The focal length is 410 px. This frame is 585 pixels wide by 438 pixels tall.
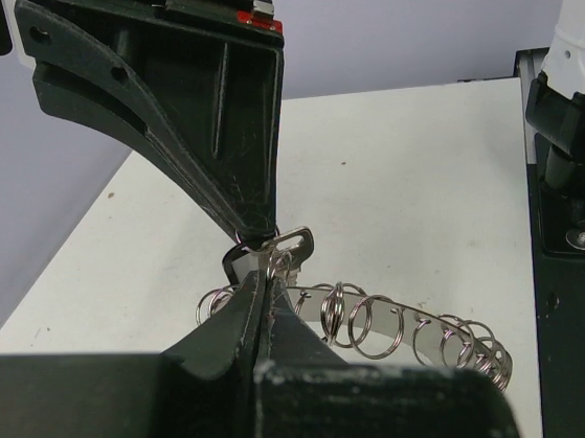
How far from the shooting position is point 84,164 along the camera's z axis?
2.578 feet

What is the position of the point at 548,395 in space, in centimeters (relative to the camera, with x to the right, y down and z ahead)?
(21.9, 15.1, 34.8)

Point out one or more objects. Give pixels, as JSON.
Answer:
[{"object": "small silver key", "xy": [297, 239]}, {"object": "keyring", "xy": [397, 321]}]

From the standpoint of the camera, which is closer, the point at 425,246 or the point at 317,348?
the point at 317,348

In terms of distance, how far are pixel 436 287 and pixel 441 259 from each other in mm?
38

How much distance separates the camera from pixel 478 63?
0.707 metres

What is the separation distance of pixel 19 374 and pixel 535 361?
0.431 meters

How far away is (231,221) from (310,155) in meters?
0.515

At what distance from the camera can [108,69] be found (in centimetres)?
15.6

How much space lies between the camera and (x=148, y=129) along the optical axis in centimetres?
17.7

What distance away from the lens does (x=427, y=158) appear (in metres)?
0.583

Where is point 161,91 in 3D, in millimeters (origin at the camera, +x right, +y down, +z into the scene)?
(-52, -50, 162)

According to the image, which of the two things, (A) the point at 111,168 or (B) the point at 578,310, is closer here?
(B) the point at 578,310

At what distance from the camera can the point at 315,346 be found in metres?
0.083

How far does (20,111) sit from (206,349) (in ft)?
2.474

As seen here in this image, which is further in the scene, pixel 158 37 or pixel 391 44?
pixel 391 44

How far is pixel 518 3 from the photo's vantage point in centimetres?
62.7

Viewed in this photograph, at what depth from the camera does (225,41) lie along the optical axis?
17.1 cm
